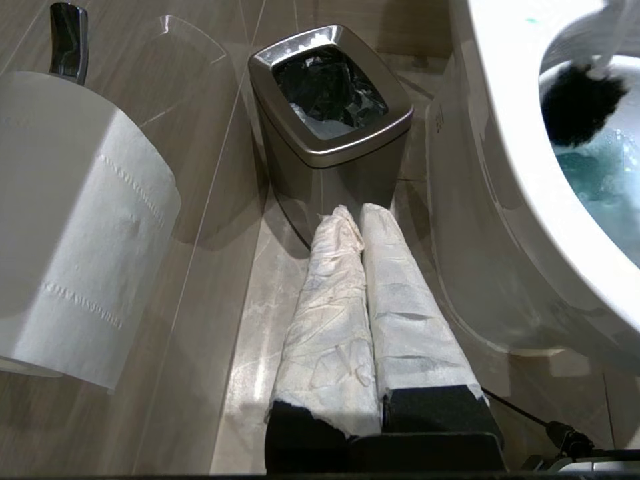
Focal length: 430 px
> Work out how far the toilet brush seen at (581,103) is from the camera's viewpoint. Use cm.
~56.8 centimeters
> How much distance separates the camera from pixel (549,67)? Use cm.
~50.5 centimeters
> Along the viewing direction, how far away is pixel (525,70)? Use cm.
~44.4 centimeters
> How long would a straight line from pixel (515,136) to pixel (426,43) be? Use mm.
~835 millimeters
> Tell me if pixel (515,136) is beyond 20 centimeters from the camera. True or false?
true
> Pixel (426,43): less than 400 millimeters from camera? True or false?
false
